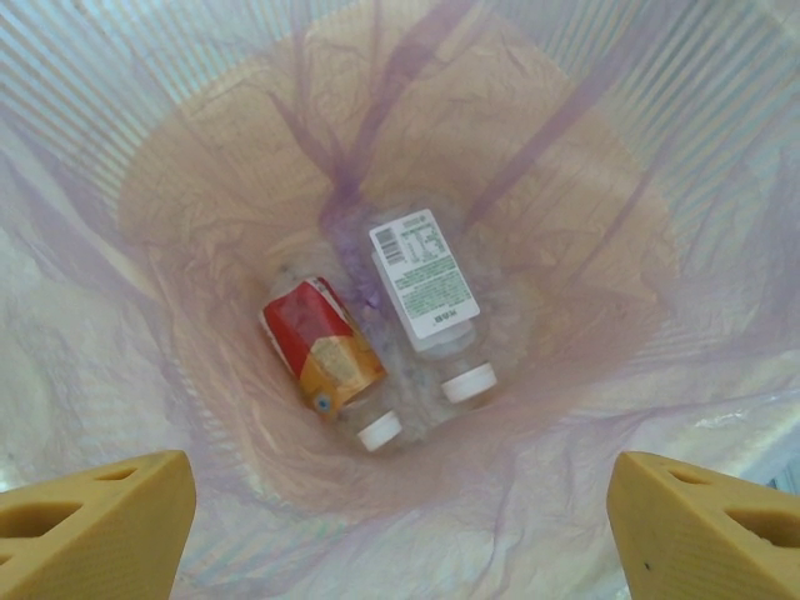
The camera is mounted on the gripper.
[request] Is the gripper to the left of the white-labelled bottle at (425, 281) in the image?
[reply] Yep
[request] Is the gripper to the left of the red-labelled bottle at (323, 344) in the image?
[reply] Nope
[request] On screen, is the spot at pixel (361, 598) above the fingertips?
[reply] Nope.
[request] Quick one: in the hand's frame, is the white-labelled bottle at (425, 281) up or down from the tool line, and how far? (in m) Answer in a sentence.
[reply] The gripper's vertical error to the white-labelled bottle at (425, 281), expressed in its own frame, is 0.087 meters down.
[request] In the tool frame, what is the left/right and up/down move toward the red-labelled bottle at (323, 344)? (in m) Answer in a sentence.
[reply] To line the gripper up with the red-labelled bottle at (323, 344) in its own frame, it should move 0.056 meters left and 0.115 meters down.
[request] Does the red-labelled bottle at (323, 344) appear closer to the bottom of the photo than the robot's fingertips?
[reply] Nope.
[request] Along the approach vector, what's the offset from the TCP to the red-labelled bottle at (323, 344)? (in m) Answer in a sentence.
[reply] Only counting the approach direction, the red-labelled bottle at (323, 344) is forward of the fingertip plane by 0.228 meters.
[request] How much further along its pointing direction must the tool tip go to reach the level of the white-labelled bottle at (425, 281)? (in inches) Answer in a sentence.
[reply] The approach depth from the fingertips to the white-labelled bottle at (425, 281) is about 10.8 inches.
